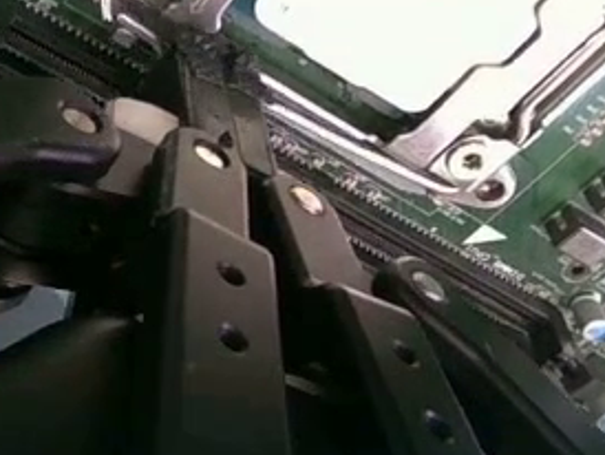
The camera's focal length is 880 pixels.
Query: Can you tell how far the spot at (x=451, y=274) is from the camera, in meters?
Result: around 0.191 meters
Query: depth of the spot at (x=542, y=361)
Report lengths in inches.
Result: around 7.8 inches
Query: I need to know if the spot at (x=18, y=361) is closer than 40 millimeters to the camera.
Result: nope
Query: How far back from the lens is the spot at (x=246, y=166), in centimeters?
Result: around 12.8 centimeters
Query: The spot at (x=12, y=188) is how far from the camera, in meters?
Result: around 0.099 meters
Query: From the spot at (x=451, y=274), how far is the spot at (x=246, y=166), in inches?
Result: around 3.0 inches
